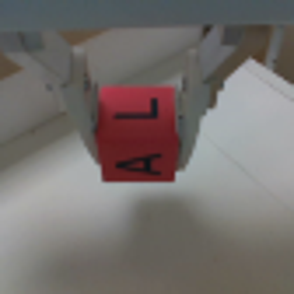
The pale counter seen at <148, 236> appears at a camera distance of 22.4 centimetres.
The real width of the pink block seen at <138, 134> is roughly 3.7 centimetres.
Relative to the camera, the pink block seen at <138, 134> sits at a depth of 17.0 centimetres.
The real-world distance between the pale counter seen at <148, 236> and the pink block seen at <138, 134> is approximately 8.1 centimetres.
